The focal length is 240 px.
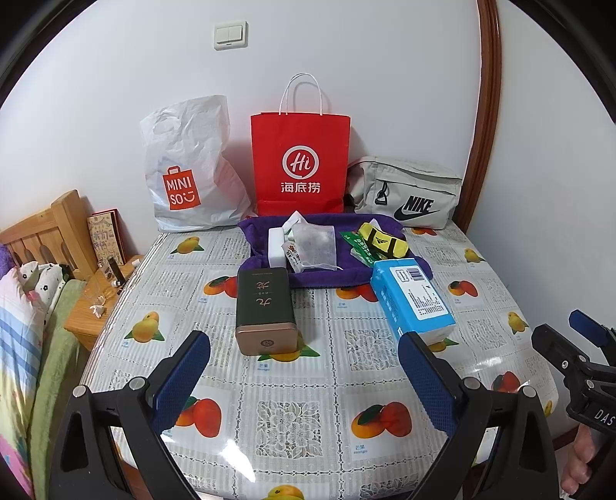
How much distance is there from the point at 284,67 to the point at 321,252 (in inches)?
19.68

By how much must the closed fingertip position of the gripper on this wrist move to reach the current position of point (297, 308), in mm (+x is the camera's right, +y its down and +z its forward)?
(-12, 35, 263)

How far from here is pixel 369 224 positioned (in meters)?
0.48

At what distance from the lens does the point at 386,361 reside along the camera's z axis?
315 mm

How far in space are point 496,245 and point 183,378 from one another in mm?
869

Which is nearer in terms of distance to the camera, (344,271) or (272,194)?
(344,271)

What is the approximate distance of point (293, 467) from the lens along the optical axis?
199 millimetres

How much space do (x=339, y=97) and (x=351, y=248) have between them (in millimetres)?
422

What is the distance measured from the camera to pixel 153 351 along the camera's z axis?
30.1cm

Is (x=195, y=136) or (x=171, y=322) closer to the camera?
(x=171, y=322)

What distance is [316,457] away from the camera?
210 millimetres

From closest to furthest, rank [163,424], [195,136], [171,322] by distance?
[163,424] < [171,322] < [195,136]

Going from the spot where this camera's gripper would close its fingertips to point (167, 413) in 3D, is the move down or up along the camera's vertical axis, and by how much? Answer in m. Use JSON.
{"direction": "down", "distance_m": 0.018}

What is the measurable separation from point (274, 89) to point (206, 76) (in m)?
0.20

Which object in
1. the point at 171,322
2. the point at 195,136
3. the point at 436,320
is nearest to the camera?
the point at 436,320

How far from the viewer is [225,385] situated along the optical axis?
27.7 centimetres

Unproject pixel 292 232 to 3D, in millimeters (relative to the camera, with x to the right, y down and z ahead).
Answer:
(-25, -75, 509)

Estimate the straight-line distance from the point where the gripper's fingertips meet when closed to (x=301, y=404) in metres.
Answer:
0.20

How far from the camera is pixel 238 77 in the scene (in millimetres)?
456

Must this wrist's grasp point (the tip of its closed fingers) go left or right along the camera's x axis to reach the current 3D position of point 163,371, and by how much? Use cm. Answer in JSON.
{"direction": "left", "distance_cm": 5.3}

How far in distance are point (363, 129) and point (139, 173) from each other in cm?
71.0

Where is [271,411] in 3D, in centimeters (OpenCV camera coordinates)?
(-4.1, 18.2, 25.7)

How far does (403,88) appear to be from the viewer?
1.609ft

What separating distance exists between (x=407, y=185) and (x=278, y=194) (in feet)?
1.10

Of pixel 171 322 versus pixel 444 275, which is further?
pixel 444 275

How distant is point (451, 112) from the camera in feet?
1.72

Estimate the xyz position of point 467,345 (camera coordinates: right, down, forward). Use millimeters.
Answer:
(286, 138, 326)
